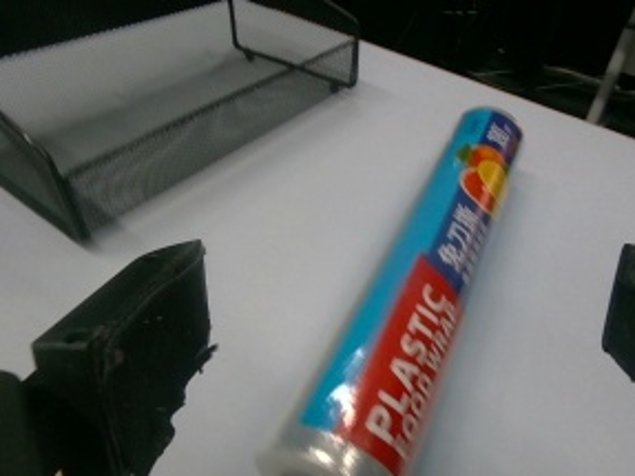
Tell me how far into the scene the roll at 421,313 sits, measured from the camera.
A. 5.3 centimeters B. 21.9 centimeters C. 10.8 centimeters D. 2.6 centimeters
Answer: B. 21.9 centimeters
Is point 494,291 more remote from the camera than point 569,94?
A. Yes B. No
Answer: B. No
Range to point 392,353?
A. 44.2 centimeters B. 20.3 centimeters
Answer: B. 20.3 centimeters
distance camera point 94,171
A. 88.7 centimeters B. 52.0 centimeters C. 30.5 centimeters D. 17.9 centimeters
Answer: C. 30.5 centimeters
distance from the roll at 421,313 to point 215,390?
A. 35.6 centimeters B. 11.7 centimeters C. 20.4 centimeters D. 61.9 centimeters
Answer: B. 11.7 centimeters
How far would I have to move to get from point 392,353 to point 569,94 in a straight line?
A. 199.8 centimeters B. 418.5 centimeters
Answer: A. 199.8 centimeters
